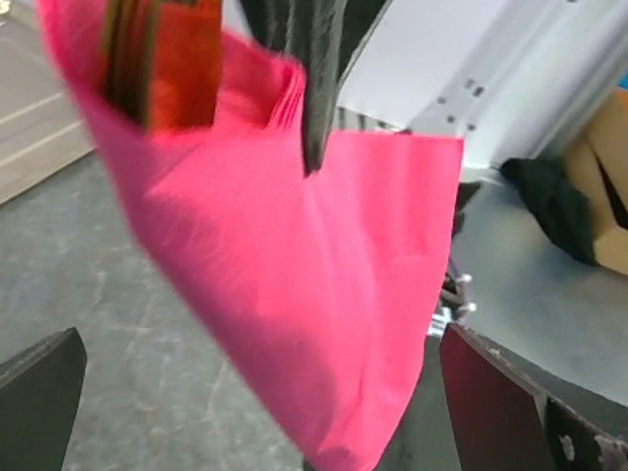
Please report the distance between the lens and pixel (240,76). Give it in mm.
around 136 mm
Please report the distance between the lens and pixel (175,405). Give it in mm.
around 442 mm
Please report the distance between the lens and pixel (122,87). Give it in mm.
around 98 mm
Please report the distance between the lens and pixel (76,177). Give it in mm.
around 569 mm
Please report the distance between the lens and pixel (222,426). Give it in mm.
around 444 mm
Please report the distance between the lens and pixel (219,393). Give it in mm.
around 465 mm
